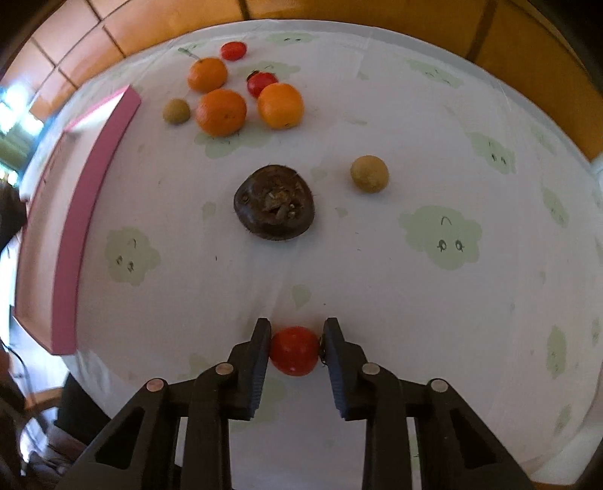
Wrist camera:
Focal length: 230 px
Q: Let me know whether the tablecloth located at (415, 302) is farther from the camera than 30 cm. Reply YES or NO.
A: NO
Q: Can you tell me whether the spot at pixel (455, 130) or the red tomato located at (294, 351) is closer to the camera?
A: Going with the red tomato located at (294, 351).
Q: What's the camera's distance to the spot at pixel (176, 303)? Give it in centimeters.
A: Approximately 11.2 cm.
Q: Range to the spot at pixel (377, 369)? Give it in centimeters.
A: Estimated at 7.5 cm.
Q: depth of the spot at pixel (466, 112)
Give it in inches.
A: It's about 5.4 in away.
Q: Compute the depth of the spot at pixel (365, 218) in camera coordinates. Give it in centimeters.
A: The camera is 11.9 cm from the spot at pixel (365, 218).
